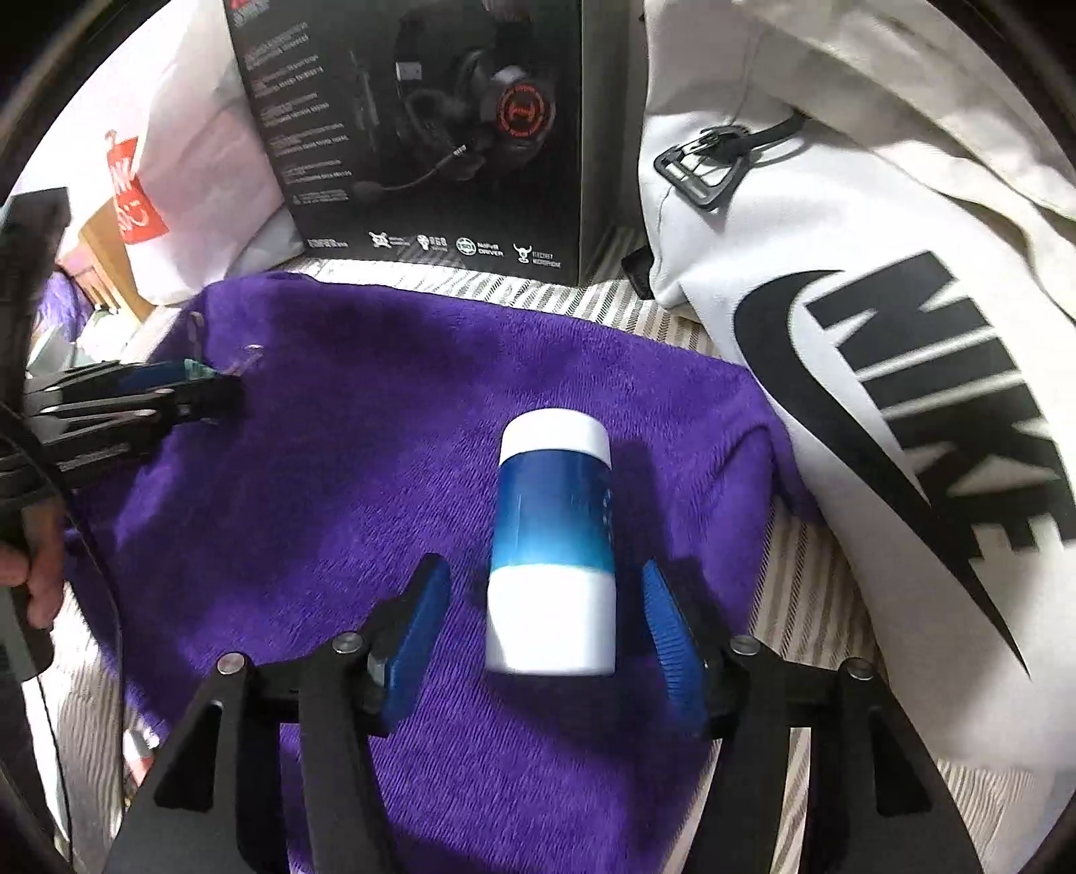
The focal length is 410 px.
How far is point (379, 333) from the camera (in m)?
0.169
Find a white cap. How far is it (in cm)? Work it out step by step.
Position in the image: (539, 429)
Opposite edges: (503, 435), (609, 438)
Apparent span = sqrt((609 - 503)**2 + (438 - 435)**2) = 106 px
True span ~ 3.2 cm
Distance from the camera = focal length * true span / apparent span = 410 * 3.2 / 106 = 12.4 cm
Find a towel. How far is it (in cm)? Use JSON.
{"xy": [267, 526], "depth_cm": 14.4}
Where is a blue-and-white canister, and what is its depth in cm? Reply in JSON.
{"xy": [551, 611], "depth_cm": 9.6}
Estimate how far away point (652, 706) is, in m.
0.108
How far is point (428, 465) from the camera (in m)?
0.155
